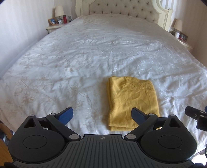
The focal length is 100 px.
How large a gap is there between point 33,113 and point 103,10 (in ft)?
5.811

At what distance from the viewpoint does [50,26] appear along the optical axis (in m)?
1.393

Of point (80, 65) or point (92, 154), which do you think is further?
point (80, 65)

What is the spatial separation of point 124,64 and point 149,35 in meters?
0.713

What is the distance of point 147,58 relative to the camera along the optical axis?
0.564m

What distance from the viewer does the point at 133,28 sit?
101.9 centimetres

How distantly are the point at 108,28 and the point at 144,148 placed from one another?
1169 millimetres

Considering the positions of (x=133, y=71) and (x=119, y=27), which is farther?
(x=119, y=27)

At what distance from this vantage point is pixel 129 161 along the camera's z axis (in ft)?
0.130

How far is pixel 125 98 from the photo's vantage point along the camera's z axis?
0.341 m

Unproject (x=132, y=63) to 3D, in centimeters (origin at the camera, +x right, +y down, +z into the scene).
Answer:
(17.3, -13.2, 51.9)

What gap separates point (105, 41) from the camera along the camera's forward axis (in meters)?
0.700

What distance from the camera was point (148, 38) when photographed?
2.707 feet

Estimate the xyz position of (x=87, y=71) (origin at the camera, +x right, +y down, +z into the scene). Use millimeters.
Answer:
(-70, -74, 465)

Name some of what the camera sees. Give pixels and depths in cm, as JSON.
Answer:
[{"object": "small yellow garment", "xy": [130, 100], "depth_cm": 33.5}, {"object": "white bed", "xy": [90, 51], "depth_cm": 58.5}]

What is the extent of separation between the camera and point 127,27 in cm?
103.9

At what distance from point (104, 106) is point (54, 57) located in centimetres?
44.9

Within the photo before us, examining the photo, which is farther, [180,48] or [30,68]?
[180,48]
